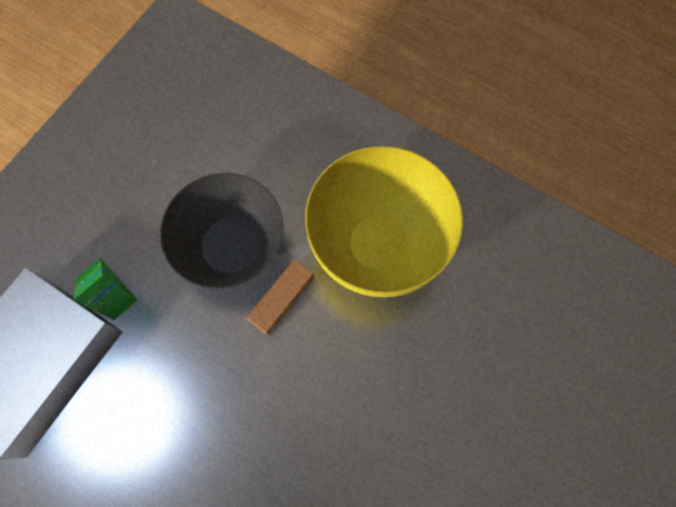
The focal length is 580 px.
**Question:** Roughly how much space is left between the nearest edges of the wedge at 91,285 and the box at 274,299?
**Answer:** 205mm.

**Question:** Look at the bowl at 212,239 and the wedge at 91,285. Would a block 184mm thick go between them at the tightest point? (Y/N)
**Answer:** N.

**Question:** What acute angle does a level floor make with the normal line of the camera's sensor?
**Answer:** 72°.

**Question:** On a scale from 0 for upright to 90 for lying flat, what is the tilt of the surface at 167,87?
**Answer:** 90°.

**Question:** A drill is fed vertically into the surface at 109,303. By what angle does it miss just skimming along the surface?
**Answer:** 0°.

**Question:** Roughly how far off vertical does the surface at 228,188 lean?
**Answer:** 29°.

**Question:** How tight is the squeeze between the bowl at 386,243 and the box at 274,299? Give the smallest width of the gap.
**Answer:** 34mm.

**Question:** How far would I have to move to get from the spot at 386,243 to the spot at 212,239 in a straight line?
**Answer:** 319mm.

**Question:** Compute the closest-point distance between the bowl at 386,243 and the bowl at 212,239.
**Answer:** 43mm.

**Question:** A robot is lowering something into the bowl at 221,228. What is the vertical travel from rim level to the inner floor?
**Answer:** 85mm.

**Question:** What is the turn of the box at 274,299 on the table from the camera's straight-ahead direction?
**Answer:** 38°.

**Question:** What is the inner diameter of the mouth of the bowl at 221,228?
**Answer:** 205mm.

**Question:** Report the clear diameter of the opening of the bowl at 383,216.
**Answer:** 250mm.

